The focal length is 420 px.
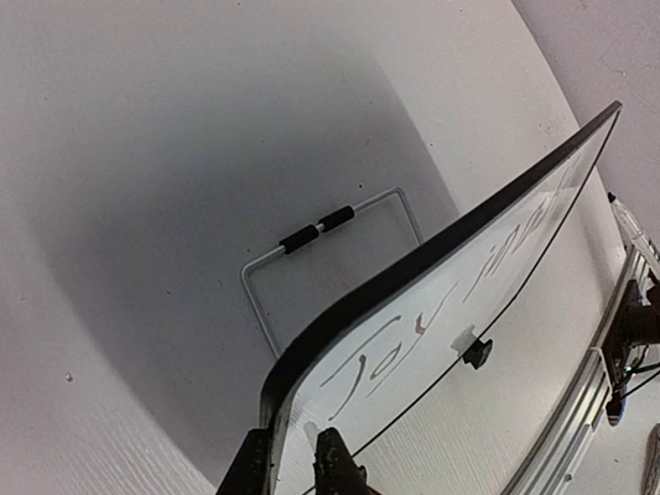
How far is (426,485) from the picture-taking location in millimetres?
314

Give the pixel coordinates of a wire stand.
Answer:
(336, 219)

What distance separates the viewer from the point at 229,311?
25.5cm

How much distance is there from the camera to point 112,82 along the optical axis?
23.5 cm

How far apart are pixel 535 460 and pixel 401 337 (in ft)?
1.35

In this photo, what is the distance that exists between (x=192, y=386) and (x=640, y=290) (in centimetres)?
75.1

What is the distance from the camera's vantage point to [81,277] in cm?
20.9

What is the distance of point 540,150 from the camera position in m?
0.51

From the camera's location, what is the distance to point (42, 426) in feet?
0.60

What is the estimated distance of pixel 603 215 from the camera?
60.4 cm

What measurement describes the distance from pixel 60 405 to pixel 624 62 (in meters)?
0.82

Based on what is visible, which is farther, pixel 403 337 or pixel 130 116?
pixel 130 116

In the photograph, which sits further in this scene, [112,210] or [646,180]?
[646,180]

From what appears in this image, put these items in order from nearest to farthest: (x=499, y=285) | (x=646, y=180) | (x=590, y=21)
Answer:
(x=499, y=285), (x=590, y=21), (x=646, y=180)

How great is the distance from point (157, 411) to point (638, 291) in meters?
0.75

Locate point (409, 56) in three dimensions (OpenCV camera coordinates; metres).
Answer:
(0.084, -0.194, 0.396)

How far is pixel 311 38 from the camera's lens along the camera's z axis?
331 millimetres

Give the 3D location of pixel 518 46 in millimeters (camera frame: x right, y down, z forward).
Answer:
(293, -302, 551)
